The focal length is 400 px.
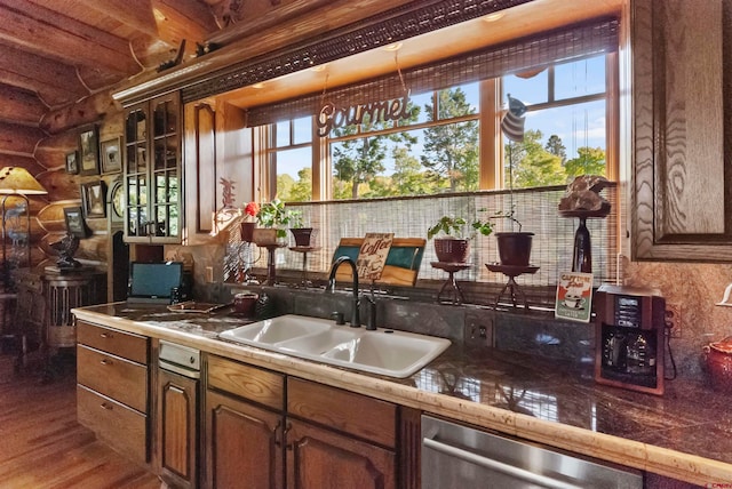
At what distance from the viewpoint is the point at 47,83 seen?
12.4ft

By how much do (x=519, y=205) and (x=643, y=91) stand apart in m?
0.72

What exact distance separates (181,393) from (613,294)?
1.84m

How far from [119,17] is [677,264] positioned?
3.24 meters

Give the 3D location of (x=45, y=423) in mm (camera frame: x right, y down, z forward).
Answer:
(-2248, 1254, 2787)

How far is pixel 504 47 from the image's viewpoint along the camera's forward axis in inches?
67.9

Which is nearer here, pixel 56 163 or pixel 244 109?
pixel 244 109

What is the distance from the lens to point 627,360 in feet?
3.80

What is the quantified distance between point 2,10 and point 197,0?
1.41 metres

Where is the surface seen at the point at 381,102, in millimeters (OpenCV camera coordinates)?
(80, -742, 2072)

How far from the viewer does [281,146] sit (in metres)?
2.74

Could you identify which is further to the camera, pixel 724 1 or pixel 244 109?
pixel 244 109

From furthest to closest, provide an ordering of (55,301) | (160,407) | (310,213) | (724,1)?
1. (55,301)
2. (310,213)
3. (160,407)
4. (724,1)

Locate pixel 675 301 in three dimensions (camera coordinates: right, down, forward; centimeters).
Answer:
(105, 19, 135)

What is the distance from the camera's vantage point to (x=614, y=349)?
1.17m

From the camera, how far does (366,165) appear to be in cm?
235

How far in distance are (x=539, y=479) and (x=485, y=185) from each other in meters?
1.29

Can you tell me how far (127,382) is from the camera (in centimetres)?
216

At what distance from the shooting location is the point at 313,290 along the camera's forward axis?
2.22 meters

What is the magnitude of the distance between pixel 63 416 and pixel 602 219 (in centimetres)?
368

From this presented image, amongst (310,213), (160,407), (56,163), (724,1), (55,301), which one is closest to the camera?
(724,1)

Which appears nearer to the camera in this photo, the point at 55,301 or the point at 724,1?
the point at 724,1

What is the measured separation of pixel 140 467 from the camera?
229 cm
